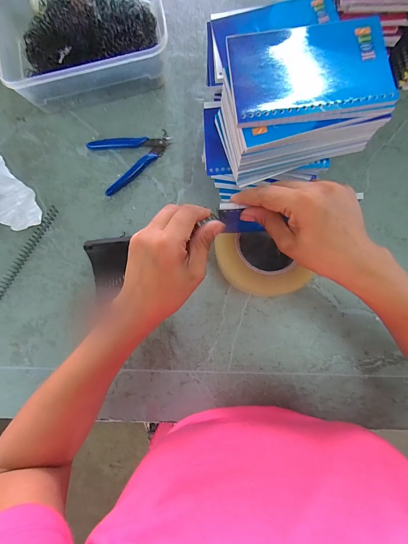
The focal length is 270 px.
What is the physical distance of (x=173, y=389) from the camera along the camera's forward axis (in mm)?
358

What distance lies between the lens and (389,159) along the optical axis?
38.0cm

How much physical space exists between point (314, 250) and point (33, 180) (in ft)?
1.368

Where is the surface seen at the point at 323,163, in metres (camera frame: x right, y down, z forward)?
(0.128, -0.116, 0.291)

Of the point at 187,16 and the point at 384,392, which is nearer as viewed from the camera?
the point at 384,392

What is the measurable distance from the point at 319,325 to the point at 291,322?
1.44 inches

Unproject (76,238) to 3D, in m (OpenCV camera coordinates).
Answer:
(-0.186, -0.049, 0.396)

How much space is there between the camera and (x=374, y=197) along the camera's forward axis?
14.82 inches

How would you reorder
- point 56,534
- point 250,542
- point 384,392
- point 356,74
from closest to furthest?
point 250,542 < point 56,534 < point 356,74 < point 384,392

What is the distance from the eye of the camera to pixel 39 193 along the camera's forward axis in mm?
406

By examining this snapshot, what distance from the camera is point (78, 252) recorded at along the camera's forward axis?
1.296 feet

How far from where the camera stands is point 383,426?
33.7 cm

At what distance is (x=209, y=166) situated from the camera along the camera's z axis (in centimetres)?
29.4

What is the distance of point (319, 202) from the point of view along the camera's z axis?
0.658ft

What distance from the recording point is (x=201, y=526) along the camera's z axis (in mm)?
164

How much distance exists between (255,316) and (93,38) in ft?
1.475

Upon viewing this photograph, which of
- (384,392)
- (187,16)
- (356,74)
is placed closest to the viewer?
(356,74)

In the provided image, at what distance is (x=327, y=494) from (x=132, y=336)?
177 mm

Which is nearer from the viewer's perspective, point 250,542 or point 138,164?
point 250,542

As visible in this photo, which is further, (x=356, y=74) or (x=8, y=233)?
(x=8, y=233)

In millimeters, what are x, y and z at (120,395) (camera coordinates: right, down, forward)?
(-110, 163, 358)

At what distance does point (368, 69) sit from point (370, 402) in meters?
0.359

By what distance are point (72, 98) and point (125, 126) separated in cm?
9.0
